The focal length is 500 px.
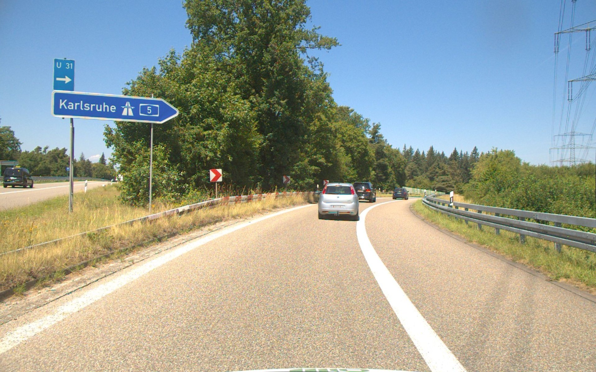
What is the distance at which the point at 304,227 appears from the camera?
15.9 meters

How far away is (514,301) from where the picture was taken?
6618 mm

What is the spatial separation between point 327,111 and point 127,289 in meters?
57.4

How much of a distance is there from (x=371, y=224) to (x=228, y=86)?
18.6 m

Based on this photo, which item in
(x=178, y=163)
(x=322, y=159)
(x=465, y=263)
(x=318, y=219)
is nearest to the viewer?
(x=465, y=263)

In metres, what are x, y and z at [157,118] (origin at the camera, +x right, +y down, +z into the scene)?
(-5.03, -2.14, 17.32)

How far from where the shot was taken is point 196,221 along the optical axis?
14679 millimetres

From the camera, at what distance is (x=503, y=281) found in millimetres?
7911

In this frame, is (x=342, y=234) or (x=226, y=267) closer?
(x=226, y=267)

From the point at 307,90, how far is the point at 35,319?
100 feet

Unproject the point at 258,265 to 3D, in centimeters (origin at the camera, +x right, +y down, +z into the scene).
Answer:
(-77, 136, 867)

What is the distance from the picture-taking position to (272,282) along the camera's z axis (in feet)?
23.8

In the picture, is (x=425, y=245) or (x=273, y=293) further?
(x=425, y=245)

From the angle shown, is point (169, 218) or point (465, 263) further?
point (169, 218)

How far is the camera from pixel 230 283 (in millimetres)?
7047

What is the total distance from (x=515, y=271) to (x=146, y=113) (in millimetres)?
12909

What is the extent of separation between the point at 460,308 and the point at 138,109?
13944 mm

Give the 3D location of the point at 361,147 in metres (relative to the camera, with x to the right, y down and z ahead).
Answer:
(9.13, -5.35, 78.42)

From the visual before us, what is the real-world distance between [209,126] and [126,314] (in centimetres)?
2149

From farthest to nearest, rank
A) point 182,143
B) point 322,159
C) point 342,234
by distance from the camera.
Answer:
point 322,159 → point 182,143 → point 342,234

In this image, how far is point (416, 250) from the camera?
11311 mm

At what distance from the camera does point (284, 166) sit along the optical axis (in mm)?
37561

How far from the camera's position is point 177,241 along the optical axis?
11314mm
